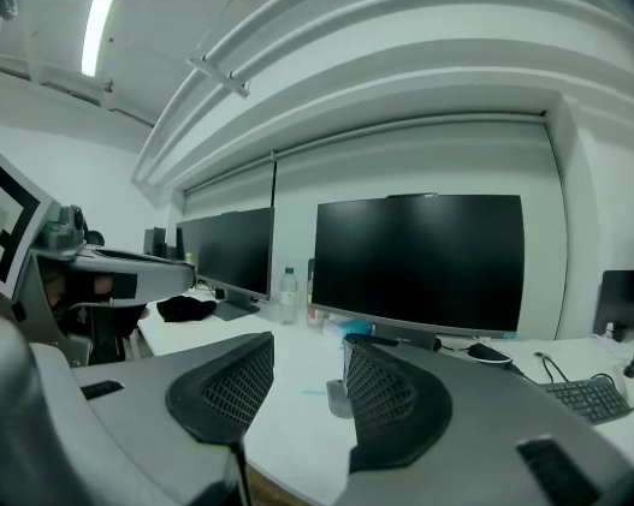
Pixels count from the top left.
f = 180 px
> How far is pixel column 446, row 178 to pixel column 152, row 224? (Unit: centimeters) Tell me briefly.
~353.0 centimeters
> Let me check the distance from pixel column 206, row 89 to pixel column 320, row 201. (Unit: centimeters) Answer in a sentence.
I get 150.1 centimeters.
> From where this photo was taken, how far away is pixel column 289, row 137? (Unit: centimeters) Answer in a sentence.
I'd estimate 104.4 centimeters.
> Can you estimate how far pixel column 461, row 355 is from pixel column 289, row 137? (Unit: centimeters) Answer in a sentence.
They're about 135.8 centimeters apart.
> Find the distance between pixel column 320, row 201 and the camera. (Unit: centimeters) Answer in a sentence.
It's 105.4 centimeters away.
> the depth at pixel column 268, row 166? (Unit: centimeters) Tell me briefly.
About 128.4 centimeters.
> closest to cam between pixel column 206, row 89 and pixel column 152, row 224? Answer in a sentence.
Pixel column 206, row 89 is nearer the lens.
